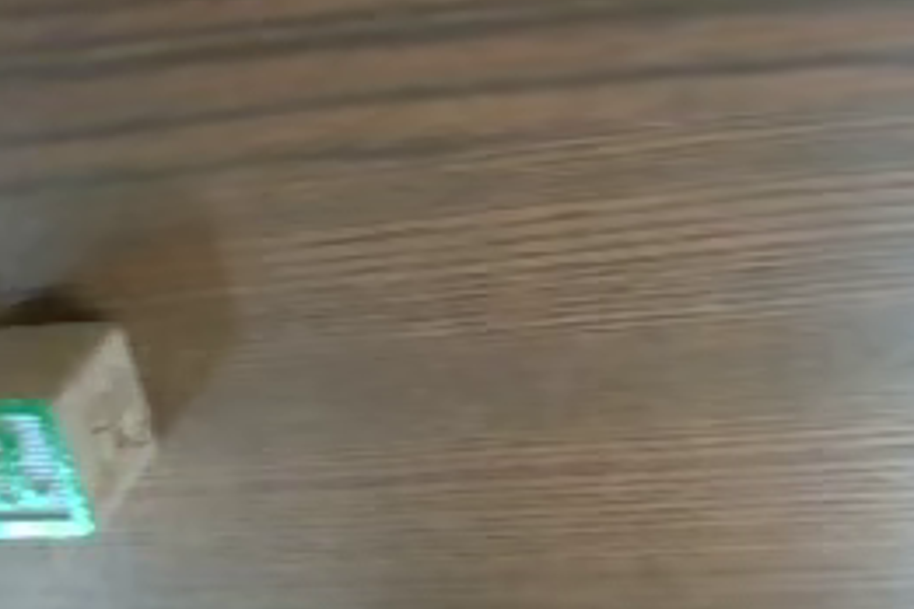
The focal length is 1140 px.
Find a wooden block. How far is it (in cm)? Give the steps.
Location: (33, 421)
Edge pixels: (20, 332), (39, 537)
Size in pixels = √((39 - 20)² + (537 - 332)²) = 206 px
Physical size ≈ 4.0 cm
Distance from the camera = focal length · physical size / size in pixels = 1140 · 4.0 / 206 = 22.1 cm
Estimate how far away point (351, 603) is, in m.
0.253
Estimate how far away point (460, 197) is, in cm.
20.3
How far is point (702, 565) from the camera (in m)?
0.235
